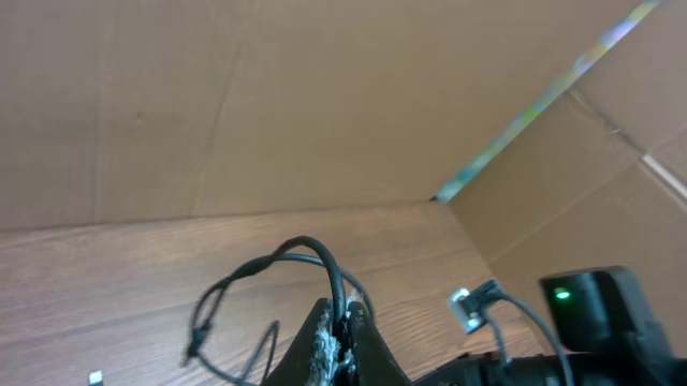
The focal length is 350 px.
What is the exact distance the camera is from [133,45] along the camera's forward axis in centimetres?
37.3

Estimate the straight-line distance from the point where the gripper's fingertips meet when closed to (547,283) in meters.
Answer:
0.29

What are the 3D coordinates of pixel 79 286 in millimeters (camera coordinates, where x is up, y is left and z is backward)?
(-133, 379, -494)

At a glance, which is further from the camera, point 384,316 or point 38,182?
point 384,316

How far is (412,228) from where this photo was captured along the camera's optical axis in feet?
3.02

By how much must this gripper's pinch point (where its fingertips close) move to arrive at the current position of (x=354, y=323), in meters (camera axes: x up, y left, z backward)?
(0.005, -0.003, 0.019)

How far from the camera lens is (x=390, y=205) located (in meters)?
0.94

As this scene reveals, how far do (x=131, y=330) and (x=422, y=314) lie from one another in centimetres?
54.1

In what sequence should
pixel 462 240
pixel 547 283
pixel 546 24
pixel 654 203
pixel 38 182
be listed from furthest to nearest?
1. pixel 462 240
2. pixel 654 203
3. pixel 546 24
4. pixel 38 182
5. pixel 547 283

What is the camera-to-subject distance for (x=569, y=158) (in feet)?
2.62

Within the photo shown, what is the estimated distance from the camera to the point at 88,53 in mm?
362

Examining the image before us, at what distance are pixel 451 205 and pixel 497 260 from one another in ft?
0.68

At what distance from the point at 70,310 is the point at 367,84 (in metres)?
0.54

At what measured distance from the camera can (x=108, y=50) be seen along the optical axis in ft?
1.21

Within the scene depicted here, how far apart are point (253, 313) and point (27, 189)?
1.191 ft

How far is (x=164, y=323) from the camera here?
20.25 inches

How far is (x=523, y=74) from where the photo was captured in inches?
28.09

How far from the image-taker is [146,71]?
0.40m

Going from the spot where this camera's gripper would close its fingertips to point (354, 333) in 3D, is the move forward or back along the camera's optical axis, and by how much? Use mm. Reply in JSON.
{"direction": "back", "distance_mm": 24}

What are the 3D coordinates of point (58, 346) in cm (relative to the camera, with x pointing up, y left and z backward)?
(-19.6, 36.6, -44.2)

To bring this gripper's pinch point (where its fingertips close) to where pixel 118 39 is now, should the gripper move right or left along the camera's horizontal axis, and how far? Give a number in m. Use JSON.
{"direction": "left", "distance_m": 0.237}

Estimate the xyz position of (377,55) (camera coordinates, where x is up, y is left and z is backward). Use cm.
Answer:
(20.7, -4.9, -52.0)

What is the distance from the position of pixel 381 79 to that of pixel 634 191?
1.901 ft

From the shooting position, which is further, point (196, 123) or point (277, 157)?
point (277, 157)

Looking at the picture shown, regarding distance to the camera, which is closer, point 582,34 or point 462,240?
point 582,34

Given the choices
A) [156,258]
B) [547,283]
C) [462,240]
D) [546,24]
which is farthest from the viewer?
[462,240]

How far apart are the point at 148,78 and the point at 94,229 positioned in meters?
0.29
